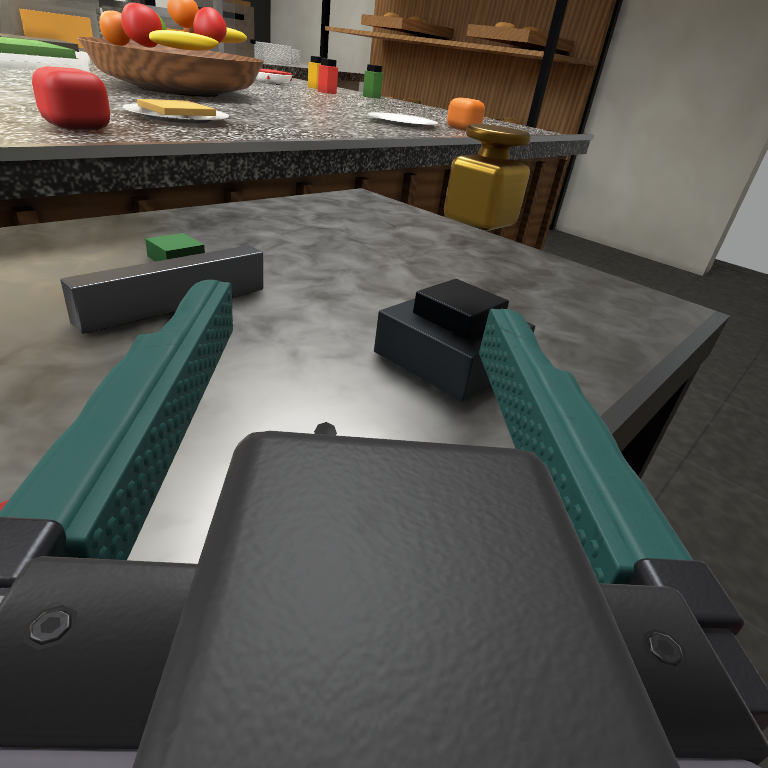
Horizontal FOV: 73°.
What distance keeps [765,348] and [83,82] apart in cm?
330.8

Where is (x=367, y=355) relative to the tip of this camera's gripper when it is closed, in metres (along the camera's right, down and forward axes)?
(-0.010, -0.010, 0.386)

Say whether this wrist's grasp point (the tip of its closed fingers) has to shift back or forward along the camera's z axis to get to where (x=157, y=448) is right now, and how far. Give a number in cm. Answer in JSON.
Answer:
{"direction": "back", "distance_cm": 6.6}

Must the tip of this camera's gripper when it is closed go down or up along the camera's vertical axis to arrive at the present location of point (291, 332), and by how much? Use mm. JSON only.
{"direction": "up", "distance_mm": 36}

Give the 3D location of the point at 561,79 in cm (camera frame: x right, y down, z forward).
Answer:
(137.1, -235.2, 400.2)

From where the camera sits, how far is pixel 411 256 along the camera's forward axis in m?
0.844

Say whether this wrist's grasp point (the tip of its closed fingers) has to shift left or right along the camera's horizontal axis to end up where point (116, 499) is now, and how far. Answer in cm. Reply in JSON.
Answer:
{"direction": "left", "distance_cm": 3.6}

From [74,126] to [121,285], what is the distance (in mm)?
775

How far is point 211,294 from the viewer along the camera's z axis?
0.489 ft

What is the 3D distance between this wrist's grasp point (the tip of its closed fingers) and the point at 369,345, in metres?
0.406

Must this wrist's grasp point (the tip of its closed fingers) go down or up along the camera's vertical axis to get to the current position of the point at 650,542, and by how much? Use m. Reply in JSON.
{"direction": "down", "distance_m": 0.048}

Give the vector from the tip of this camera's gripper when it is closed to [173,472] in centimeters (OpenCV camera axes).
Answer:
(-14.5, 8.5, 20.9)

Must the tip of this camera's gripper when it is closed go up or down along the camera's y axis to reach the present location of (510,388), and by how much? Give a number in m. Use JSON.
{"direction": "down", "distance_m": 0.022}

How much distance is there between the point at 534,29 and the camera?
369.3 cm

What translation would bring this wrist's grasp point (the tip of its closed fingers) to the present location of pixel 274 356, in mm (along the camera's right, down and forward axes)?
(-104, -7, 362)

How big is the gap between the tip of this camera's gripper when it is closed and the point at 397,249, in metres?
0.728

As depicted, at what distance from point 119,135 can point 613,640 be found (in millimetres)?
1314

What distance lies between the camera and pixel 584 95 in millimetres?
3929

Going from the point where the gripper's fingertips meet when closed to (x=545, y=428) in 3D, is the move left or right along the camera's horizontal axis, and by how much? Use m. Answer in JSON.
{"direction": "right", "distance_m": 0.043}

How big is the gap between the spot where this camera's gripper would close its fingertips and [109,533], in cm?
10.2
